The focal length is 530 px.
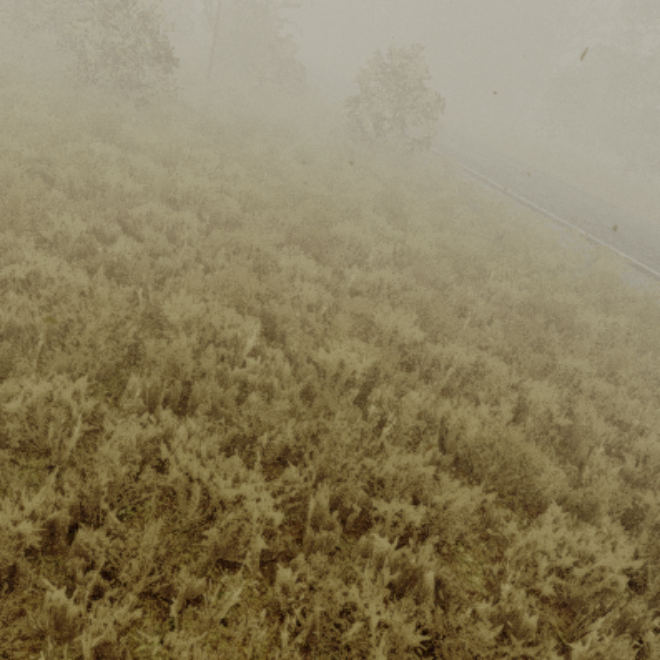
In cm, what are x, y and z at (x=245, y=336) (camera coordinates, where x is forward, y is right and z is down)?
(551, -88, 6)

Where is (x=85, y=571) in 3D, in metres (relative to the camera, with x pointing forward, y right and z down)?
(3.38, -1.53, 1.49)

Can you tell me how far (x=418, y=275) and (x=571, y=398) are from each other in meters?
2.92

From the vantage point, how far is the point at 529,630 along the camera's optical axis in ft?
12.6

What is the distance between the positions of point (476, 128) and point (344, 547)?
107 feet

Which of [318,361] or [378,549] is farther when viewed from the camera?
[318,361]

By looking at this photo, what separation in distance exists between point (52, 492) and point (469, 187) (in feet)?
49.0

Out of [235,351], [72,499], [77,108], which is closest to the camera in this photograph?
[72,499]

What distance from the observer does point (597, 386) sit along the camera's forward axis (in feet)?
21.2

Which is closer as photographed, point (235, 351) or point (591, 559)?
point (591, 559)

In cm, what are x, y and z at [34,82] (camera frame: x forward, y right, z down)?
(1147, -661, -555)

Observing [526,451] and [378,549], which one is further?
[526,451]

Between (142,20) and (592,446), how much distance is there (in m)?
13.1

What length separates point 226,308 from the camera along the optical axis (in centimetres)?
573

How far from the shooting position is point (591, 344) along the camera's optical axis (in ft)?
23.9

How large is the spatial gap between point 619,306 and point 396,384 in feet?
18.9

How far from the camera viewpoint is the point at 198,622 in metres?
3.34

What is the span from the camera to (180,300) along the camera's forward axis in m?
5.39

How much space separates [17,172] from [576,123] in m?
28.3

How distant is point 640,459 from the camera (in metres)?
5.83

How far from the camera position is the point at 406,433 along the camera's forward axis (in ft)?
17.3

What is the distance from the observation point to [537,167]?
25982 millimetres

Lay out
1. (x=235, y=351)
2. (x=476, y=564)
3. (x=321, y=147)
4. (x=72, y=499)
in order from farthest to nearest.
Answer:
(x=321, y=147) > (x=235, y=351) > (x=476, y=564) > (x=72, y=499)
